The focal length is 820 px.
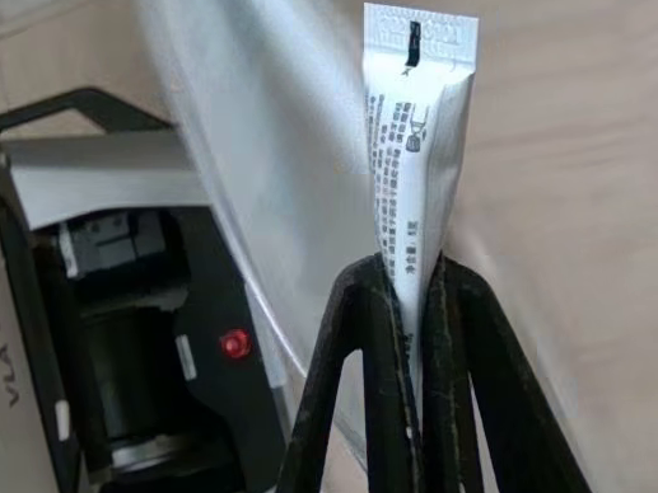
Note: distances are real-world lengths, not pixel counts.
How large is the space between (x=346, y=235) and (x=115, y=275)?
704 mm

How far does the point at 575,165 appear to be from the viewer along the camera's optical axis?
0.248 metres

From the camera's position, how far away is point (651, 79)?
0.249 metres

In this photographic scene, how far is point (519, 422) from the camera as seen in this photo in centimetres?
9.8

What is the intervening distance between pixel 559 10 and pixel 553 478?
0.655 ft

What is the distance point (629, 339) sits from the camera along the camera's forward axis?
23.8cm

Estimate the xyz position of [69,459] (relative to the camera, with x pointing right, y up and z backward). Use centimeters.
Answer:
(-14.9, -12.2, -46.0)

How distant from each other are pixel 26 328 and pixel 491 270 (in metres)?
0.320

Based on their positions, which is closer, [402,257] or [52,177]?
[402,257]

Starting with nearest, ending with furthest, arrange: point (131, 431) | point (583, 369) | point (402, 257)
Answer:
point (402, 257)
point (583, 369)
point (131, 431)

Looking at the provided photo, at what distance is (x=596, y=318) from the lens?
0.240 m

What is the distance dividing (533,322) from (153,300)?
2.461 ft

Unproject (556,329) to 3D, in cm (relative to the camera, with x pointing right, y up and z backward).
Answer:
(6.7, -2.5, -24.1)

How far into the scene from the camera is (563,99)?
25.2 cm

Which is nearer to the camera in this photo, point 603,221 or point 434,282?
point 434,282

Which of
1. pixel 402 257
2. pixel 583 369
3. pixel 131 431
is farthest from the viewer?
pixel 131 431

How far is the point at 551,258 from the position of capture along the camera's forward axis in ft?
0.801

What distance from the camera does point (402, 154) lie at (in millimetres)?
111

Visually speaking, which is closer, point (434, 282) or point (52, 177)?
point (434, 282)

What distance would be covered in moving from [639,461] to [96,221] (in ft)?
2.480

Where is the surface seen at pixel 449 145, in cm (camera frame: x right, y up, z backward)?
(1.6, 1.4, -11.2)

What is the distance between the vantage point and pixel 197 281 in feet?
2.813

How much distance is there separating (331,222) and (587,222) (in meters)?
0.077
